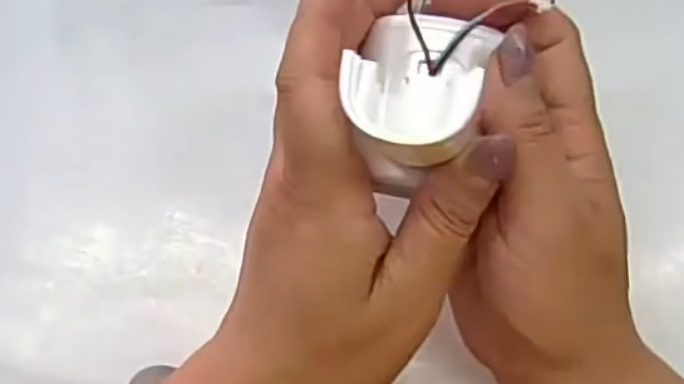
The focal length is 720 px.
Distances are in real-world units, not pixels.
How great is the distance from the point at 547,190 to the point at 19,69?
25.7 cm

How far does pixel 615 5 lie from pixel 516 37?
6.49 inches

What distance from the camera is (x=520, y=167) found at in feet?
0.723

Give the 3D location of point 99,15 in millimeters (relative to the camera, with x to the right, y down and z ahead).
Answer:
(-122, -89, 348)

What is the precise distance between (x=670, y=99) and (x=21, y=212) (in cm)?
30.4

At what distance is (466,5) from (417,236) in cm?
7.6

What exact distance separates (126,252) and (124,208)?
0.020m

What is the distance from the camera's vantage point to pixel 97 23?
34.7 cm

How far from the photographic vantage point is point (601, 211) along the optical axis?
228 mm

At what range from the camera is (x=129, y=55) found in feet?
1.126

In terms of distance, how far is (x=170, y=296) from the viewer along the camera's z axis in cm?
31.8

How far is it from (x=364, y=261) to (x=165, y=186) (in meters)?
0.147

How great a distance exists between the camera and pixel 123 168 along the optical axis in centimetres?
33.0

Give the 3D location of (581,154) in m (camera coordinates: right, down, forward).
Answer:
(0.076, -0.013, 0.236)

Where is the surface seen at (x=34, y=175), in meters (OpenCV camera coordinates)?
(-0.145, -0.008, 0.329)

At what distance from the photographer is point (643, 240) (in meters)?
0.334

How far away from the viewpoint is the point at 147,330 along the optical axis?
0.313 m

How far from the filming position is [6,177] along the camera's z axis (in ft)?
1.075
